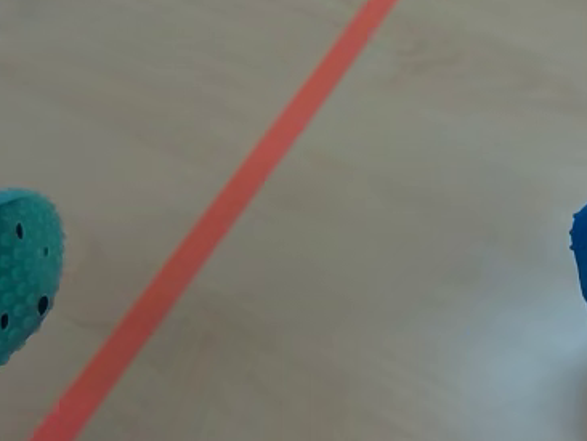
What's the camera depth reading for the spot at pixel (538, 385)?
Around 30.1 cm.
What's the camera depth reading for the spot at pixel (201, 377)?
Around 33.6 cm.
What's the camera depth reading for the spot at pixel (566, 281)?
Around 32.4 cm.
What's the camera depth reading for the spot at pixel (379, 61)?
Around 42.3 cm.
